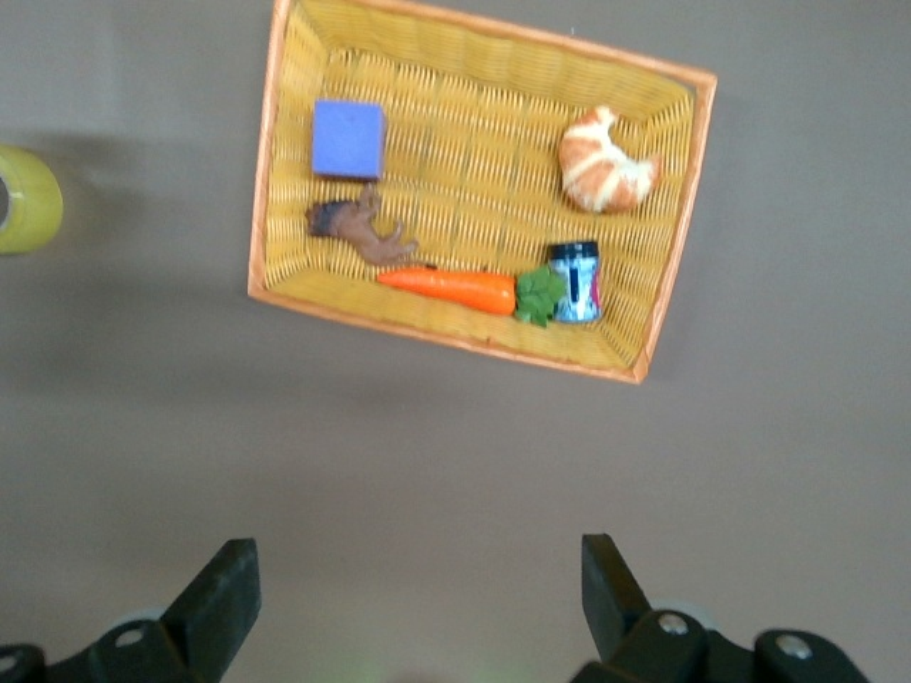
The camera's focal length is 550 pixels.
Operator: You're looking through the wrist camera. How would you move to aim straight at the croissant in metres? No need to be exact. Use signs: + is right and up.
Robot: [+0.15, +0.17]
Operator: Would a 0.2 meters advance of the TCP along its approach vector fall short of the croissant? True or false?
Robot: True
